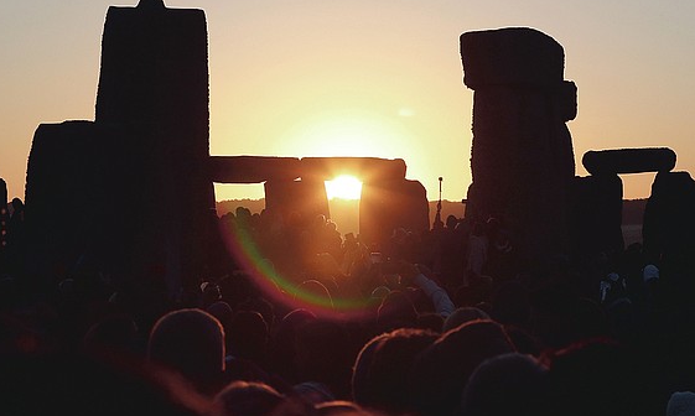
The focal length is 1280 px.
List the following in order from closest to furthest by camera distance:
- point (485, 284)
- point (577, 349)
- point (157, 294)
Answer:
point (577, 349)
point (157, 294)
point (485, 284)

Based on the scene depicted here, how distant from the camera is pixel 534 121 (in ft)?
64.8

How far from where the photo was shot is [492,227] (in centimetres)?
1333

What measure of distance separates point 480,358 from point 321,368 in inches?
64.2

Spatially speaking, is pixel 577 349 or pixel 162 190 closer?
pixel 577 349

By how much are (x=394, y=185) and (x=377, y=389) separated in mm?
24696

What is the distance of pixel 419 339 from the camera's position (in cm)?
397

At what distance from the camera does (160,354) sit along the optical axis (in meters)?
4.09

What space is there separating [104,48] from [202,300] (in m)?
11.2

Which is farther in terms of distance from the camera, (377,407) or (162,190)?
(162,190)

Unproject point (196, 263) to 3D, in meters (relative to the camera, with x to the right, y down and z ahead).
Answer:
(-1.89, 0.69, 16.08)

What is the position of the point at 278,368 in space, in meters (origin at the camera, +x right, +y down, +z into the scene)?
(-0.30, 0.70, 5.61)

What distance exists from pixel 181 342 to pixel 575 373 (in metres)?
1.34

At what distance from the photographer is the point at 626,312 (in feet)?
23.1

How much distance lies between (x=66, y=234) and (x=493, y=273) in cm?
438

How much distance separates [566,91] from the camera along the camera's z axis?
22.7m

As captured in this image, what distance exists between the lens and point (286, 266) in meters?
17.0

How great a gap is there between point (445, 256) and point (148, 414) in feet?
40.7

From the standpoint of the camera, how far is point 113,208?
13.7m

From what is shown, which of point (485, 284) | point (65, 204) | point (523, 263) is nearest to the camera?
point (485, 284)

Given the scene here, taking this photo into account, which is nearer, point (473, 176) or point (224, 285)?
point (224, 285)

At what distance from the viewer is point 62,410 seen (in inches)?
68.3

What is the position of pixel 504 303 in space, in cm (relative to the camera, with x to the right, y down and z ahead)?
(81, 50, 663)
